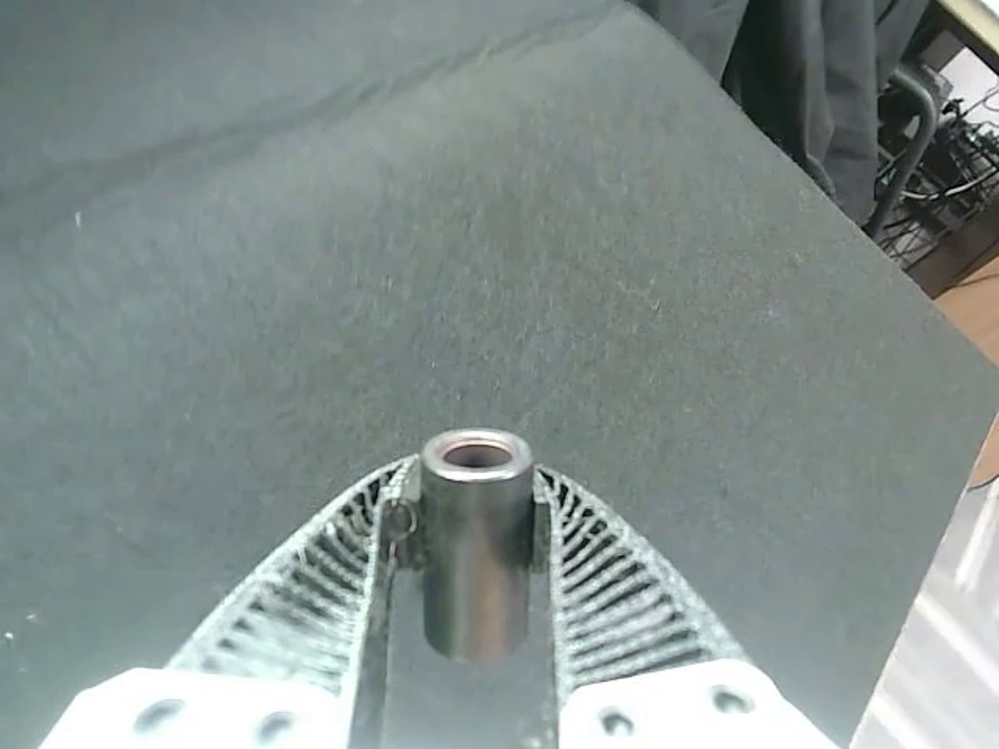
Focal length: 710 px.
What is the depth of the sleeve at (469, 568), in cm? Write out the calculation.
Physical size ≈ 4.1 cm
Endpoints: (466, 662), (474, 430)
Size in pixels = √((474 - 466)² + (662 - 430)²) = 232 px
Distance = focal length × physical size / size in pixels = 710 × 4.1 / 232 = 12.5 cm
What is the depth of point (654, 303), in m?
0.31
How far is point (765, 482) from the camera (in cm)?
27.9
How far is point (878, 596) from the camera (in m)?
0.27
